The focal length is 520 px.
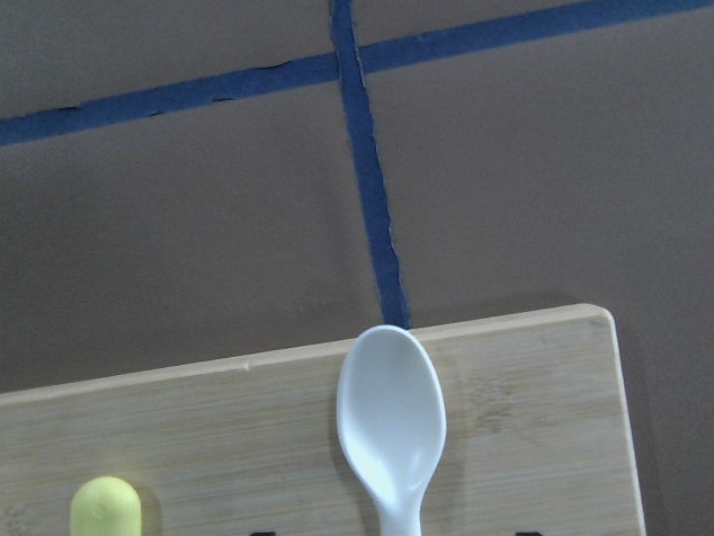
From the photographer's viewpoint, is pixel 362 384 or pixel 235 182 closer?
pixel 362 384

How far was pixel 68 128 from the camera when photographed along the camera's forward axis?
0.618 feet

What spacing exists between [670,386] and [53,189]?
0.751ft

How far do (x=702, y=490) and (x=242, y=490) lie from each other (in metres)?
0.157

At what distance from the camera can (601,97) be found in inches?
7.11

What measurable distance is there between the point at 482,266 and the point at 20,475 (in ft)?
0.563

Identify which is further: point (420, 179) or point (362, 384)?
point (420, 179)

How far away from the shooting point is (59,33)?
0.188 m

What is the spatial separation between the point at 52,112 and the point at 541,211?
0.178 metres

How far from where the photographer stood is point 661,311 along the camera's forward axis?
0.180m

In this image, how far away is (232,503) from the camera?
17.1 centimetres

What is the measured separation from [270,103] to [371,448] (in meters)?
0.122

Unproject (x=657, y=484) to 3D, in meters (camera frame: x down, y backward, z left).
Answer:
(0.075, -0.180, -0.104)

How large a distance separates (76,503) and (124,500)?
0.015m

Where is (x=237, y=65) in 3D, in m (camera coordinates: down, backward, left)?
(-0.072, -0.186, 0.043)

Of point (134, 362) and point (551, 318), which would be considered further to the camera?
point (134, 362)

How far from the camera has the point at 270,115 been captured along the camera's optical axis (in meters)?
0.186

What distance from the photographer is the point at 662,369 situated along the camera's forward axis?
0.180 metres

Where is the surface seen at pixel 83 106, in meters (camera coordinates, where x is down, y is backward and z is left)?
(-0.058, -0.188, 0.098)

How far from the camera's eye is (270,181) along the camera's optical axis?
0.186 metres

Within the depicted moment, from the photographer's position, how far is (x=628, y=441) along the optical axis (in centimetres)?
16.6
